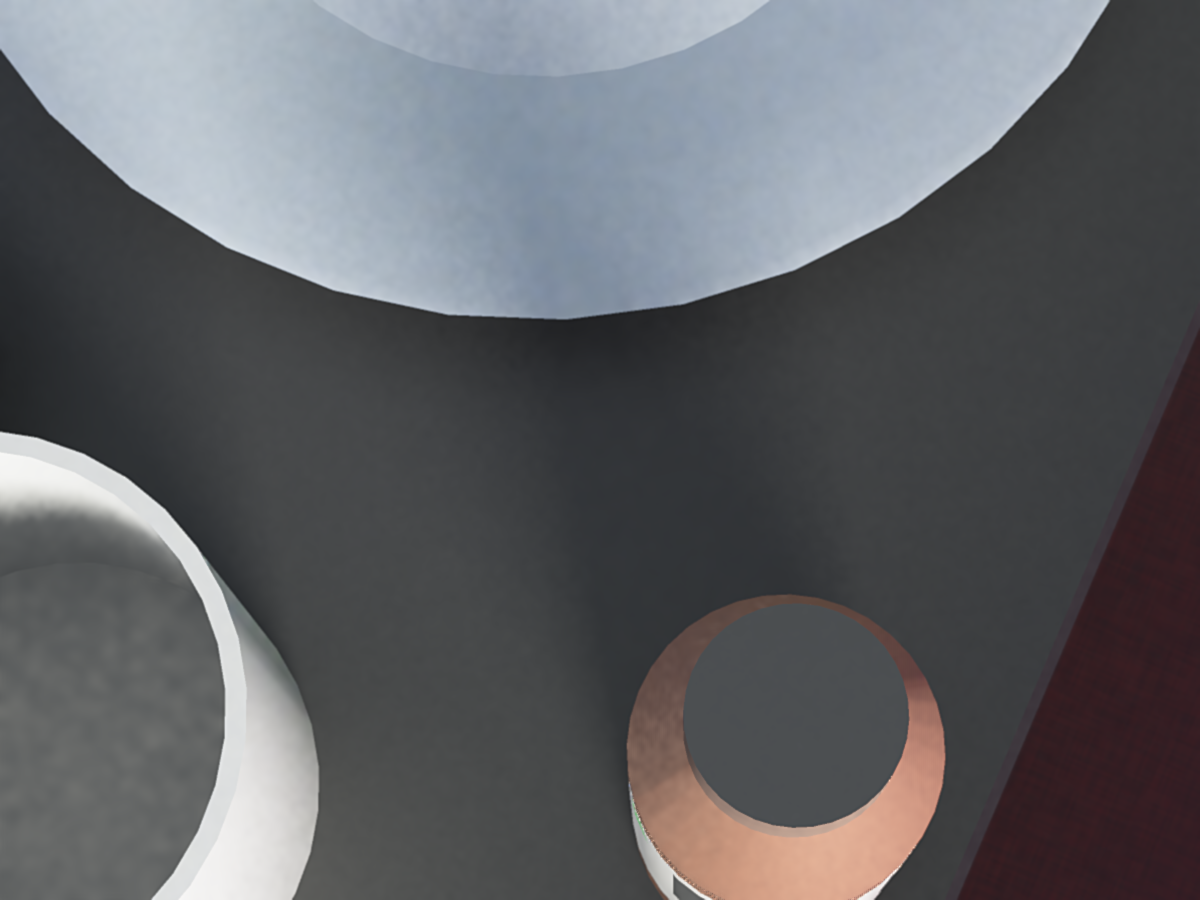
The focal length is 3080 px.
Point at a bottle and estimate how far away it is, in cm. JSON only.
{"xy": [782, 755], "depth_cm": 40.8}
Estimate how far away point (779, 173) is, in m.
0.54
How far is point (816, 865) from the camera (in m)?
0.43
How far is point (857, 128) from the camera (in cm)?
54.3
